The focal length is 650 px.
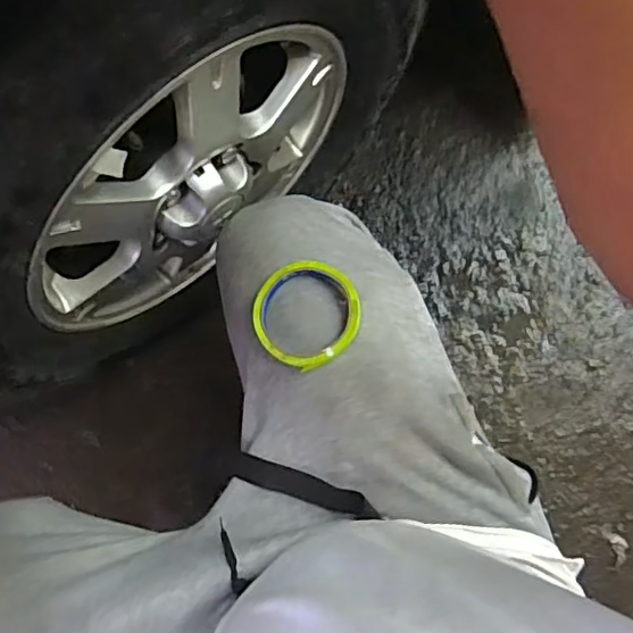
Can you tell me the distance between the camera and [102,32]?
0.365 metres

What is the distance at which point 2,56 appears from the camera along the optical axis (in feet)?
1.122

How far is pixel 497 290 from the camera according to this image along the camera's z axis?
89.0cm

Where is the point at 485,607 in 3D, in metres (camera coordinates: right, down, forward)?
(0.087, 0.149, 0.338)

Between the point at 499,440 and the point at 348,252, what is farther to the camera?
the point at 499,440

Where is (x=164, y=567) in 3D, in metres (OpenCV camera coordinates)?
(-0.133, 0.219, 0.570)

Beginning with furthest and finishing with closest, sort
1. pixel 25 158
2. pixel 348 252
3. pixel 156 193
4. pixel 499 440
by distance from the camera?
pixel 499 440, pixel 348 252, pixel 156 193, pixel 25 158

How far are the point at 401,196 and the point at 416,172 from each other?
40 millimetres

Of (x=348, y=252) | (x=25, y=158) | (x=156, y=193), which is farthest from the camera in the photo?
(x=348, y=252)

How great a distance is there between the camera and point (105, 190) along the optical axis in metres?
0.524

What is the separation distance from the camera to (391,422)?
55.1 cm

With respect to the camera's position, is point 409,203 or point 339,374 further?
point 409,203

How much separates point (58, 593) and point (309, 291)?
0.348 metres

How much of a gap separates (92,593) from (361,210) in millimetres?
586

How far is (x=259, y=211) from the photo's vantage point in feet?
2.050

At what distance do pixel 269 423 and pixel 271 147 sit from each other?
0.273 m

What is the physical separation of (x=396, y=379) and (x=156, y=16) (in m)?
0.335

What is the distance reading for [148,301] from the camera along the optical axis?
754mm

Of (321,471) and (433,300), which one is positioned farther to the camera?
(433,300)

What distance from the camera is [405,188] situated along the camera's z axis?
3.013 ft

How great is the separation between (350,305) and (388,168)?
417 millimetres

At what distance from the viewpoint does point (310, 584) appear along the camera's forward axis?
45.1cm

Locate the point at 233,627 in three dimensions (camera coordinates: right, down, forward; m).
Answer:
(-0.061, 0.229, 0.483)
